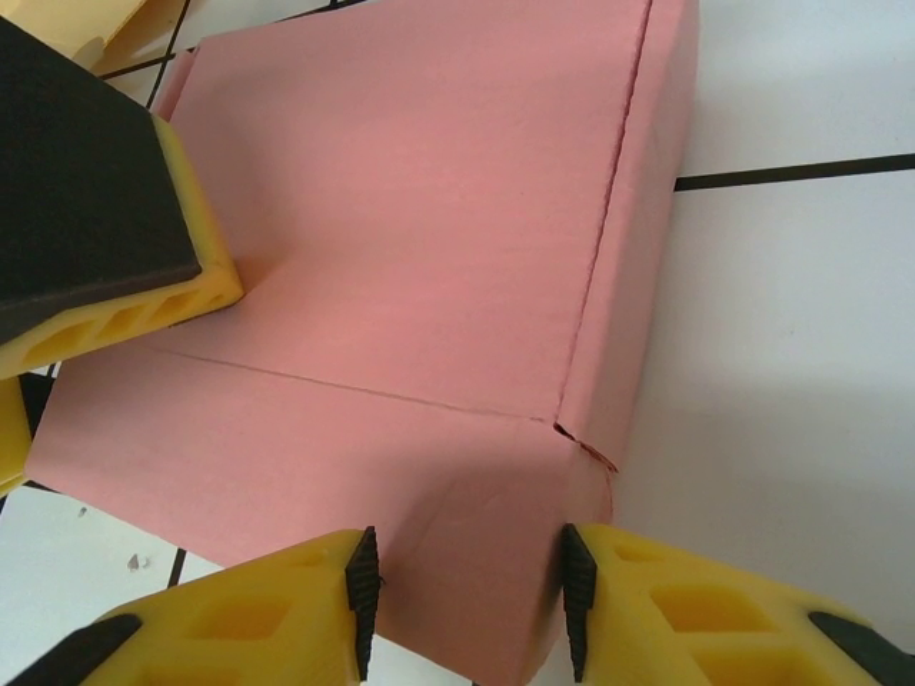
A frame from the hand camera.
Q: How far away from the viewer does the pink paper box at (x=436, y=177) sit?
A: Close to 4.6 inches.
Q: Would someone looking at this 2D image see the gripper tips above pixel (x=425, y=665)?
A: Yes.
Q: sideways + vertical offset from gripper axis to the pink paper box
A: 0.3 inches to the left and 2.0 inches up in the gripper's own frame.
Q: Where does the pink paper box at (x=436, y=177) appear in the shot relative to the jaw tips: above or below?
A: In the shot, the pink paper box at (x=436, y=177) is above the jaw tips.
